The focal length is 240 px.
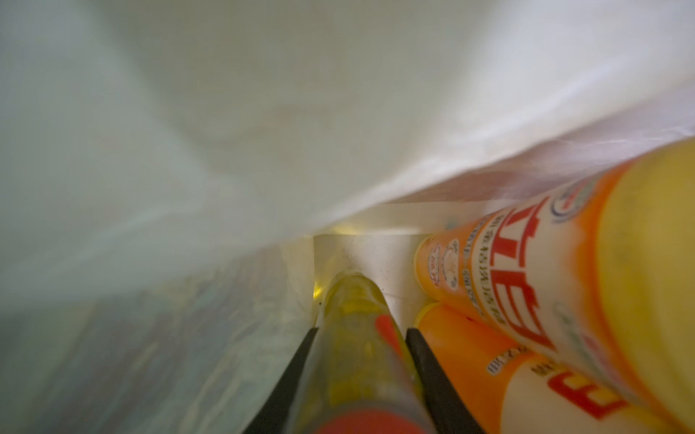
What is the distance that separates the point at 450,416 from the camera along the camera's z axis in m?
0.057

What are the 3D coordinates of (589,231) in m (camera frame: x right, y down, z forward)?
(0.052, 0.006, 0.055)

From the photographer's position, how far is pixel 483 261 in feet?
0.312

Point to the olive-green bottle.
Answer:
(349,337)

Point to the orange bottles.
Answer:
(526, 281)

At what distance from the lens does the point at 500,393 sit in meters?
0.088

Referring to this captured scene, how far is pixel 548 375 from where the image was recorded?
79mm

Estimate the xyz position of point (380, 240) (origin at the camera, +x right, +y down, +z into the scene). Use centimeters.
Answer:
(1.9, 2.8, 20.3)

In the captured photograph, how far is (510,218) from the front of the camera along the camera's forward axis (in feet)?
0.287

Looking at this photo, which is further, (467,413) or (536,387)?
(536,387)

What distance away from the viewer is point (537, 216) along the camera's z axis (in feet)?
0.239

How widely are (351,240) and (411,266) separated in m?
0.053

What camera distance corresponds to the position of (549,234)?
6.6 cm

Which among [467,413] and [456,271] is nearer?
[467,413]

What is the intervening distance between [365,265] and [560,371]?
13.7 cm

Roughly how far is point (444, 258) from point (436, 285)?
0.021 meters

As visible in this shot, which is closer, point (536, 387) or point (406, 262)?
point (536, 387)

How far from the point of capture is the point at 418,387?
2.64 inches
